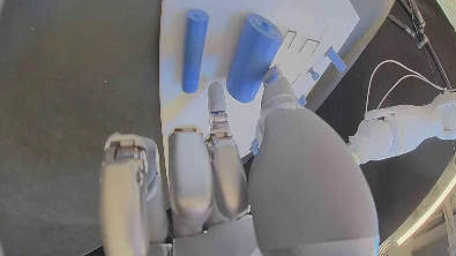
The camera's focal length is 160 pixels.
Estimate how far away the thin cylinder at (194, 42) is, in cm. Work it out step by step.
Actual size ≈ 4.9 cm
Opposite edges: (189, 93), (198, 9)
Apparent size = sqrt((198 - 189)^2 + (93 - 9)^2) = 84 px
Distance = focal length * actual size / apparent size = 160 * 4.9 / 84 = 9.3 cm
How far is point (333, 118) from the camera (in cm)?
77.5
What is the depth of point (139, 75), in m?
0.09
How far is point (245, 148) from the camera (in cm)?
38.2
